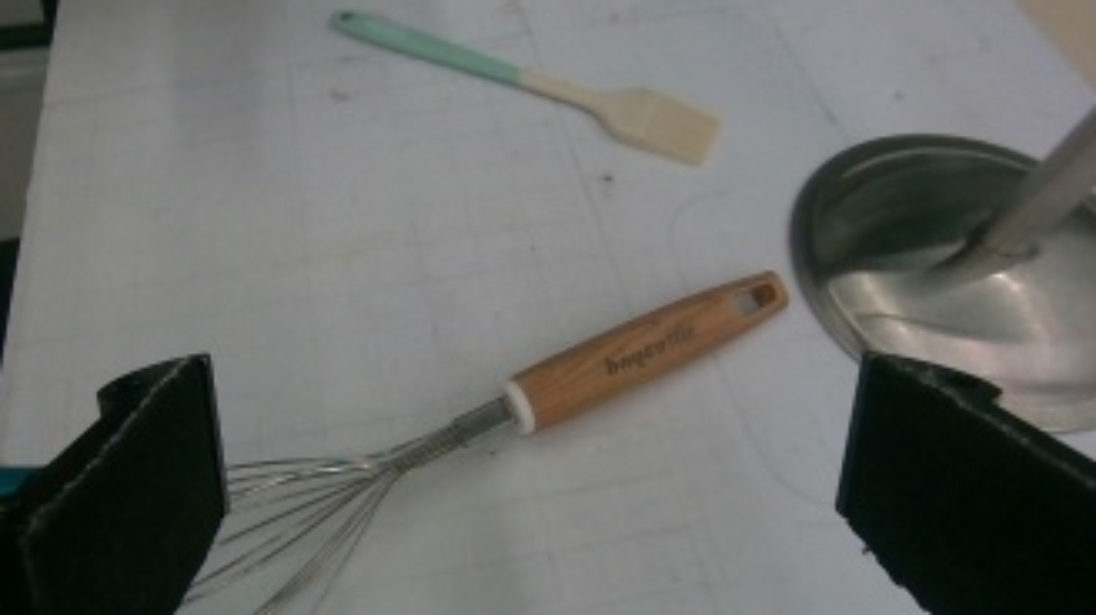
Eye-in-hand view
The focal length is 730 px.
Operator: i wonder if the wooden handle at (673, 335) is wider than 3.8 centimeters
Robot: No.
